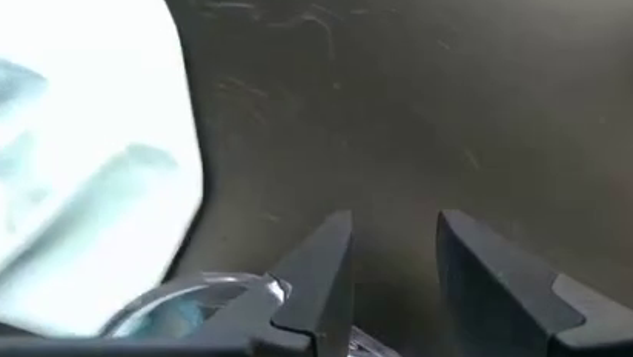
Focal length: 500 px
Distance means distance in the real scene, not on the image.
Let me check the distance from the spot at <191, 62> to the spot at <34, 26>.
About 6.2 centimeters.

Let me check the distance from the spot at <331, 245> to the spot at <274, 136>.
About 13.8 centimeters.

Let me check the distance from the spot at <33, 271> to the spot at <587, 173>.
About 22.9 centimeters.

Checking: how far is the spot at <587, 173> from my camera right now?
About 20.9 centimeters.

